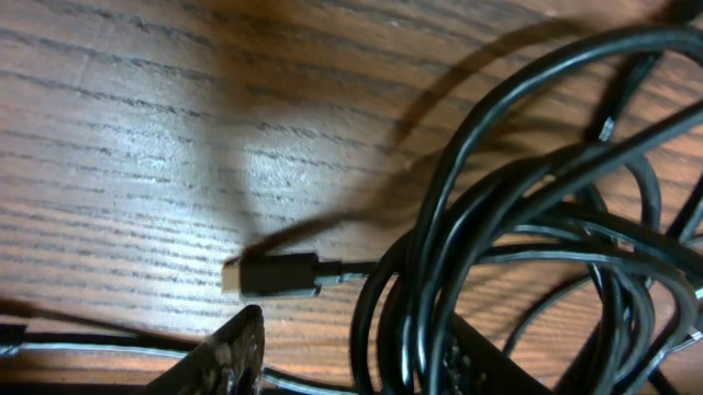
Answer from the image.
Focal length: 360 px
<question>depth of the spot at pixel column 223, row 200</question>
<answer>95 millimeters.</answer>
<question>Now find how far the spot at pixel column 365, row 328 is from the spot at pixel column 223, row 200.</question>
<answer>About 50 millimeters.</answer>
<question>From where the camera stands, is the spot at pixel column 146, row 359 or the spot at pixel column 527, row 175 closer?</question>
<answer>It looks like the spot at pixel column 527, row 175 is nearer.</answer>
<question>I'd like the distance from the camera to the spot at pixel column 253, row 320.</question>
<answer>Looks like 85 millimeters.</answer>
